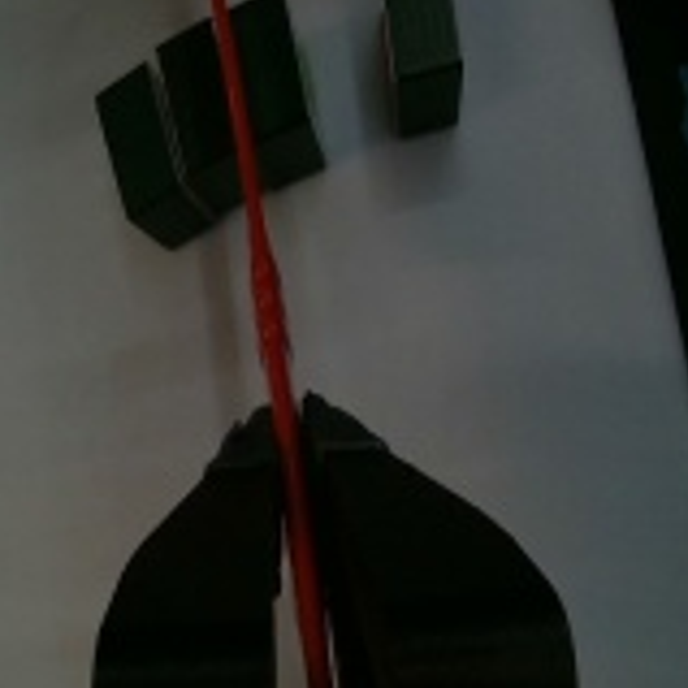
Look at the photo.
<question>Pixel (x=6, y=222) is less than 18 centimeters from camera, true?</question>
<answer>no</answer>
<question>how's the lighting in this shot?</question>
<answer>pretty dim and a bit blurry</answer>
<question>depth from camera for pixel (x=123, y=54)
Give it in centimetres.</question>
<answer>~26.0 centimeters</answer>
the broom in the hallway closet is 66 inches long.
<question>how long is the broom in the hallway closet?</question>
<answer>it's 66 inches long.</answer>
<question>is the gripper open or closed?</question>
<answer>it looks nearly closed, with just a narrow gap between the jaws.</answer>
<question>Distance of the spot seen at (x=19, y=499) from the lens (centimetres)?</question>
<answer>~24.6 centimeters</answer>
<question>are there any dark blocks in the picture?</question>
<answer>yes, there are dark blocks near the top.</answer>
